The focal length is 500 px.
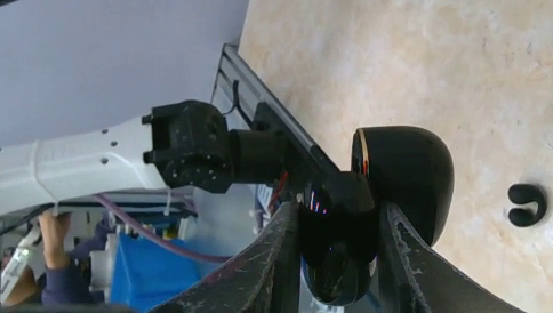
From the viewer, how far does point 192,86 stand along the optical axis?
85.5 centimetres

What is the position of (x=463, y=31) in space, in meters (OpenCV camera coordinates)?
(0.136, -0.091, 0.342)

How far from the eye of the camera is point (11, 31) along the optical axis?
28.56 inches

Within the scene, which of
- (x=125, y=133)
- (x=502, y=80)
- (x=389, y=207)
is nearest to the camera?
(x=389, y=207)

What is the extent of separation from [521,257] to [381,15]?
0.250 m

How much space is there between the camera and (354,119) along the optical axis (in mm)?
471

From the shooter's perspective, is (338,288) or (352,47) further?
(352,47)

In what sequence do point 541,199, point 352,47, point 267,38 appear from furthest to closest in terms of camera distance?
point 267,38 → point 352,47 → point 541,199

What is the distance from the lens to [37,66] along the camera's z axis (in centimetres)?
76.0

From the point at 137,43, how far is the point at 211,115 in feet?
1.038

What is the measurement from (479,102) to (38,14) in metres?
0.630

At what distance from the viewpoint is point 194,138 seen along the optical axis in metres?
0.511

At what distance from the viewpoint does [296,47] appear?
1.952 feet

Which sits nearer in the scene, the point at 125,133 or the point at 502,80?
the point at 502,80

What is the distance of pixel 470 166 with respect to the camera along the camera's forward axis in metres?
0.331

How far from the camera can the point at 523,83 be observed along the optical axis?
11.44 inches

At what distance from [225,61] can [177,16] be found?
0.322ft

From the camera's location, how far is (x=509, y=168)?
11.80 inches

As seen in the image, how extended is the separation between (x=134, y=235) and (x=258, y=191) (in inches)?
13.27

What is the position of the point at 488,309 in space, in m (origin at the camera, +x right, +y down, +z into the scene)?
(0.033, 0.024, 0.073)

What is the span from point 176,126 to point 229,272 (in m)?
0.436

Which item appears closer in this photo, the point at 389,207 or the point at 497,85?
the point at 389,207

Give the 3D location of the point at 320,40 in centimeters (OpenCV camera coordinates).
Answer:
(4.9, -12.7, 54.0)
